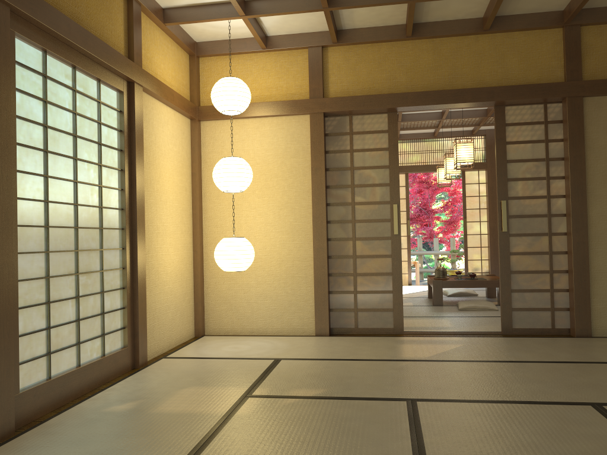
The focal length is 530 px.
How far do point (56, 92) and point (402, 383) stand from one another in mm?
2859

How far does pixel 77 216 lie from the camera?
341 centimetres

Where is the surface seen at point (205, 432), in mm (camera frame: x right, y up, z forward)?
(-490, -1029, 2642)

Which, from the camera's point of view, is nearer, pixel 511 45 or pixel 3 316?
pixel 3 316

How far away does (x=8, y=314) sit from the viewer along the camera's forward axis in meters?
2.68

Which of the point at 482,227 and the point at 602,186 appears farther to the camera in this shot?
the point at 482,227

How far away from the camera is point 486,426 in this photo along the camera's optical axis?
2627mm

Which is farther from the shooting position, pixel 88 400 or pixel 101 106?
pixel 101 106

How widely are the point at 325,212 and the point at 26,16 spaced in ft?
10.1

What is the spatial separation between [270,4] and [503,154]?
2.62 metres

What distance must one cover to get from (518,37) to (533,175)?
4.33 ft

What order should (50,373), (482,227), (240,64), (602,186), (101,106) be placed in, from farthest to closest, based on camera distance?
(482,227) → (240,64) → (602,186) → (101,106) → (50,373)

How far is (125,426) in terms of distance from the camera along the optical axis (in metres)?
2.75

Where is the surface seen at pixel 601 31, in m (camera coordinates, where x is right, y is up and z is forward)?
(2.78, 1.83, 4.90)

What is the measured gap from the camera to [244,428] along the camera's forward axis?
2680 mm

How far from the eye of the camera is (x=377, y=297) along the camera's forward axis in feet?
17.4

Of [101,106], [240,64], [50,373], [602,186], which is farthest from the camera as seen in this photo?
[240,64]

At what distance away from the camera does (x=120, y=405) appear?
3114 mm

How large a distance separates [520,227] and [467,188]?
5415mm

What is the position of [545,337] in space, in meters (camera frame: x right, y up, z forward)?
(2.22, -1.01, 4.84)

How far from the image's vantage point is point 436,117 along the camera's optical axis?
8779mm

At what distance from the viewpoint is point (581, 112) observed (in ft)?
16.0

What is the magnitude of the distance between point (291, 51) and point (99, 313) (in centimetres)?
321
